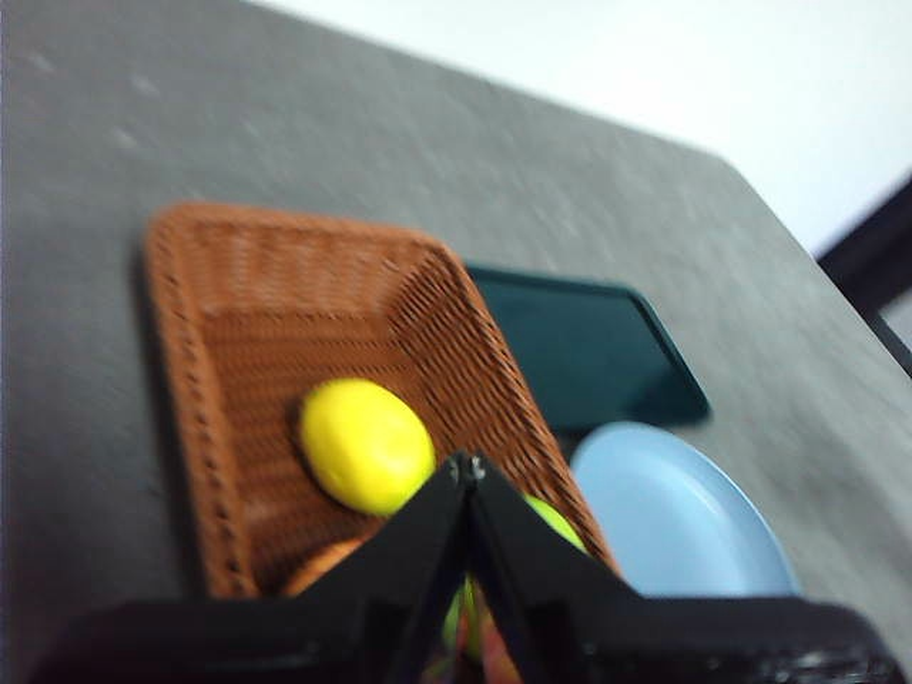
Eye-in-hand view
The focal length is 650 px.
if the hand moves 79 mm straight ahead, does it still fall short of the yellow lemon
Yep.
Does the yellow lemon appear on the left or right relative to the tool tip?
left
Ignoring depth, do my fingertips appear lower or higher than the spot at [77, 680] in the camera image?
Higher.
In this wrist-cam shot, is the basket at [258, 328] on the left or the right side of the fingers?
left
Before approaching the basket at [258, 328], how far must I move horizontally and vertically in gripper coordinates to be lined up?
124 mm to the left, 55 mm down.
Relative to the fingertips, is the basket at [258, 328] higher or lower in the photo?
Higher.
